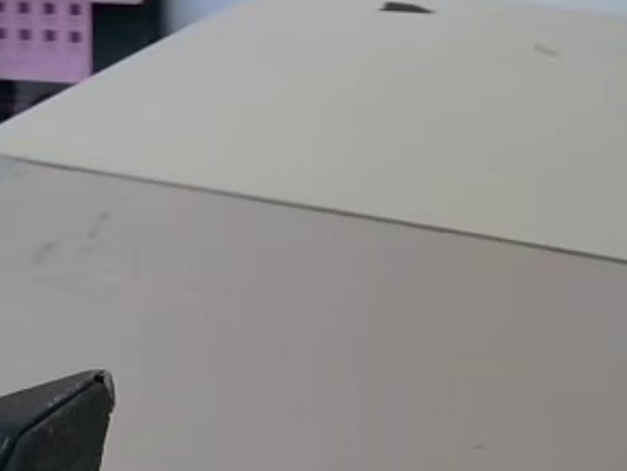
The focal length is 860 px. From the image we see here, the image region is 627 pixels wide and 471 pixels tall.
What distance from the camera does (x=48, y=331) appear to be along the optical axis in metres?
0.248

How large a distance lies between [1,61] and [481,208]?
0.550m

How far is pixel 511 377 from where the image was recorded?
0.233 m

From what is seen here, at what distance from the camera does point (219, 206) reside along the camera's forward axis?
1.089 ft

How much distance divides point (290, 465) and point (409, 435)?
0.032 m

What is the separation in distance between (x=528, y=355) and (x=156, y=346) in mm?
106

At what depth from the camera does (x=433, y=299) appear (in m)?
0.271

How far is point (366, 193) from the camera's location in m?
0.345

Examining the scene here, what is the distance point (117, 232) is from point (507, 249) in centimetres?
13.8

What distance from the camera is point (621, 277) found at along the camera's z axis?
28.8 centimetres

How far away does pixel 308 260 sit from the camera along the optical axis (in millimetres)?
294

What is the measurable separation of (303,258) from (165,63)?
0.807 feet

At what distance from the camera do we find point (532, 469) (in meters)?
0.197

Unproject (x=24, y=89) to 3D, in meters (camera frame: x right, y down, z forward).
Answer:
(-0.246, -0.123, 0.754)

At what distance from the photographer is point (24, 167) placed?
359mm

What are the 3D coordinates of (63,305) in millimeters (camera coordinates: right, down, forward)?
(-76, 22, 261)

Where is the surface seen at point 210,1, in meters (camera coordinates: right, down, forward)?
(-0.084, -0.192, 0.738)
